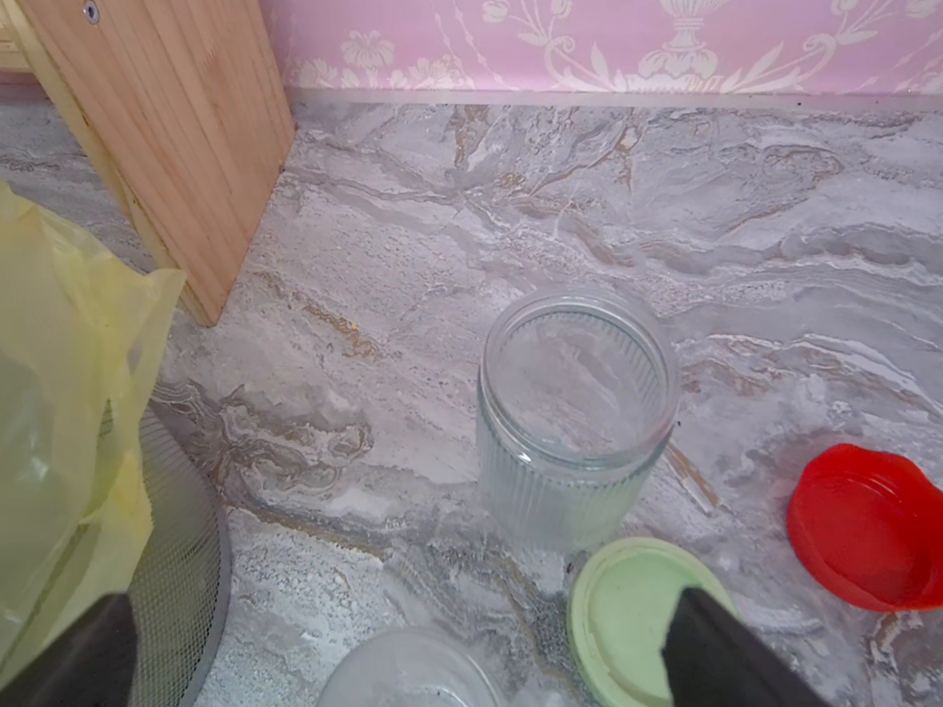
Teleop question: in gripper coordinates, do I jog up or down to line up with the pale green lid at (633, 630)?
Down
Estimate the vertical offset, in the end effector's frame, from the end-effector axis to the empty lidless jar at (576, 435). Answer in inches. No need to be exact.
Down: 2 in
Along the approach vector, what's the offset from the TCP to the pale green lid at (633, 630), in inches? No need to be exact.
5 in
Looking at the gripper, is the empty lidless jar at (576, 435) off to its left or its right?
Right
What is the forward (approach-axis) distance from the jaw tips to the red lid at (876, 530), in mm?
163 mm
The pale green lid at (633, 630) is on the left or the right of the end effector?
Right
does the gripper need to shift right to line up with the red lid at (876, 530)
Yes
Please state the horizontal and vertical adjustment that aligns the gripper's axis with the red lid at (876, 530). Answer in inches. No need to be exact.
Right: 10 in, then down: 6 in
